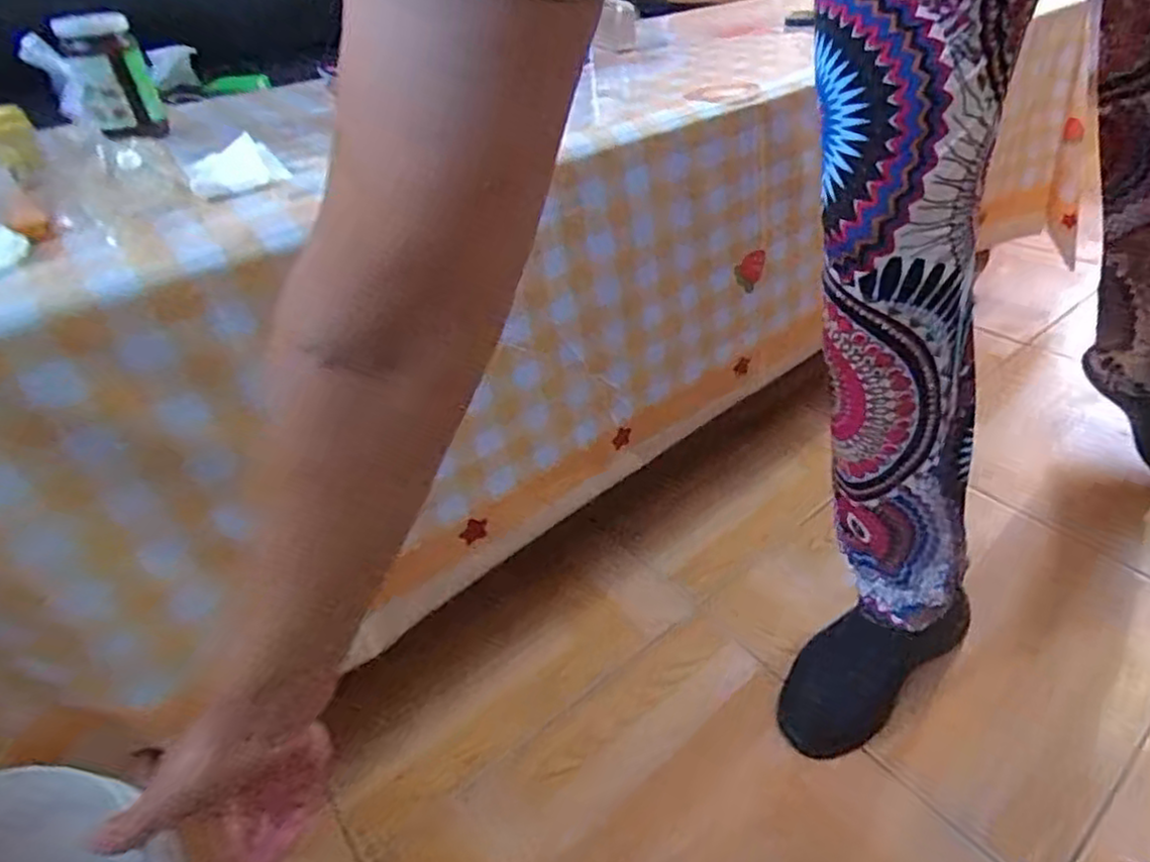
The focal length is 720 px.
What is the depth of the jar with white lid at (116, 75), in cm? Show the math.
Edge pixels: (86, 13), (135, 137)
Physical size ≈ 13.2 cm
Size in the image = sqrt((135 - 86)^2 + (137 - 13)^2) = 133 px
Distance from the camera = focal length * physical size / size in the image = 720 * 13.2 / 133 = 71.5 cm
